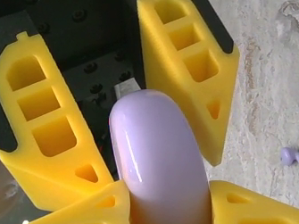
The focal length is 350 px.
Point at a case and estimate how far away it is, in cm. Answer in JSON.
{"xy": [154, 166], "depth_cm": 7.8}
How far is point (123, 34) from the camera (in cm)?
15.9
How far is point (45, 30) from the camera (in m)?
0.140
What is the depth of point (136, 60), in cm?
15.5
